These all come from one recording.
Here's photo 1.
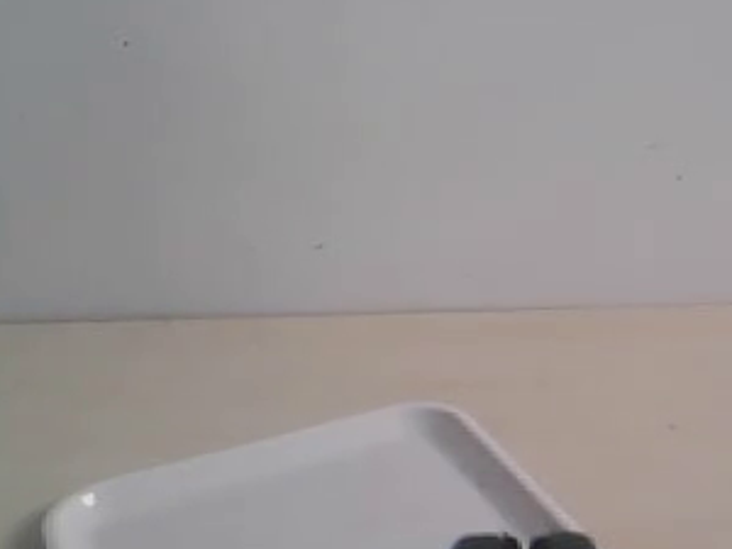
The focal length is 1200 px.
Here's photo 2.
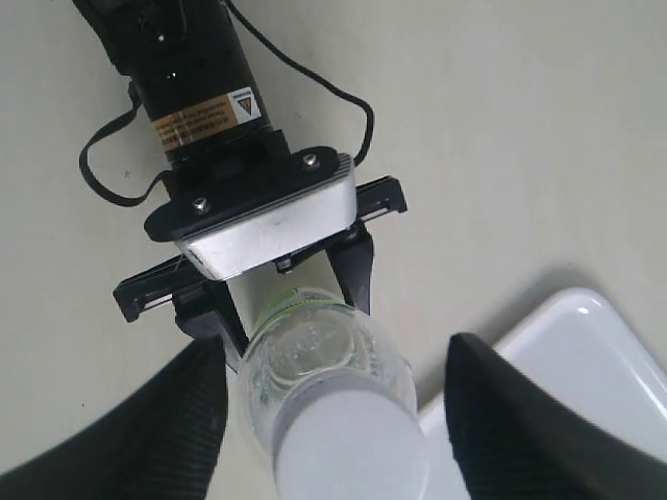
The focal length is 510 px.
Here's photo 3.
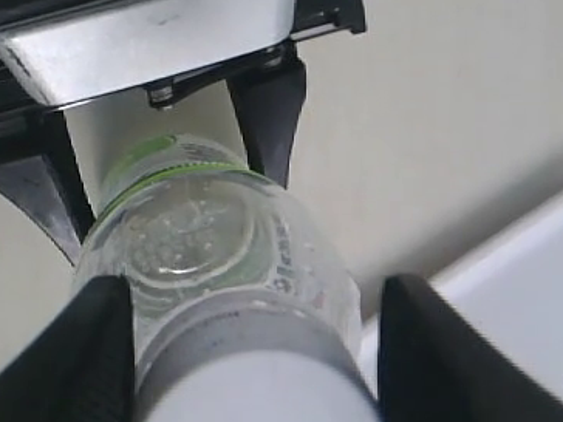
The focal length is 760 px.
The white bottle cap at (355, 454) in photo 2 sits 13 cm from the camera.
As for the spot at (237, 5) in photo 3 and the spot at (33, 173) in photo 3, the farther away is the spot at (33, 173) in photo 3.
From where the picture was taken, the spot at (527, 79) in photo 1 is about 63 cm away.
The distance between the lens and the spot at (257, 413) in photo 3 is 10 cm.
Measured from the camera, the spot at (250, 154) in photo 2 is 23 cm away.
